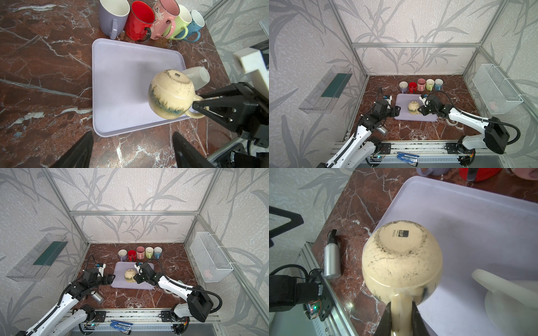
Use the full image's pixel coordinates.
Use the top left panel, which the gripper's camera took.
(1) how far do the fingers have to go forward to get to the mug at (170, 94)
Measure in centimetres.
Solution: 9.3 centimetres
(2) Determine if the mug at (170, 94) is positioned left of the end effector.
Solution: no
